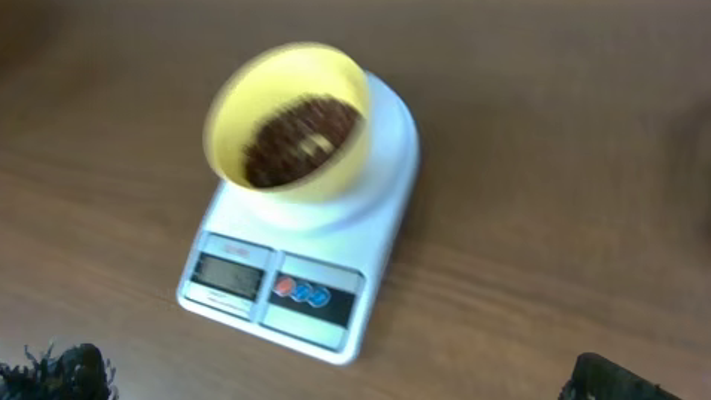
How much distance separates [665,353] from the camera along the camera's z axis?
0.907 ft

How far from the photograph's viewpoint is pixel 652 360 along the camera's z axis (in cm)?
27.7

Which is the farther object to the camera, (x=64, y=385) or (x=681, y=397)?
(x=681, y=397)

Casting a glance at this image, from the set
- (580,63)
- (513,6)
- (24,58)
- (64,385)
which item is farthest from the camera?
(24,58)

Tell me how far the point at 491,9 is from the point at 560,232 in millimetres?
217

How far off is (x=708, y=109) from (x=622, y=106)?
0.052 m

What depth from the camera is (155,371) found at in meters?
0.371

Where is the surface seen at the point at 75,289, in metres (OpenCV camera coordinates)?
(-0.257, 0.082, 0.433)

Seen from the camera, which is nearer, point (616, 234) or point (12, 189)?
point (616, 234)

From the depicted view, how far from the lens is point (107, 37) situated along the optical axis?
601 mm

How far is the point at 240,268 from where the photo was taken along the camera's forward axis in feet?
1.196

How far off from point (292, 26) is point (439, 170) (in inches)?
9.57

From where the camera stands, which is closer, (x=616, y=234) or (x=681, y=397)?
(x=681, y=397)

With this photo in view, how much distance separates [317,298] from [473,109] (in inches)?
7.57

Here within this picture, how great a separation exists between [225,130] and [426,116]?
0.528ft

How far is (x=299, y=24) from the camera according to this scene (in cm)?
49.7

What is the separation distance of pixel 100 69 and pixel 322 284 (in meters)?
0.435

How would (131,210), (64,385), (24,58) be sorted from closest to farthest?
1. (64,385)
2. (131,210)
3. (24,58)

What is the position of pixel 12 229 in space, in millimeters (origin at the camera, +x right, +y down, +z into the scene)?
(-362, 31, 495)

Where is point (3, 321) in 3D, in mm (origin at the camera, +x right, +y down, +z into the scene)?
(-332, 115, 442)

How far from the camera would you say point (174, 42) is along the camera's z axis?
21.74 inches

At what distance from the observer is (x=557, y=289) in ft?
1.014

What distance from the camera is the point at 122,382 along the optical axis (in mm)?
375
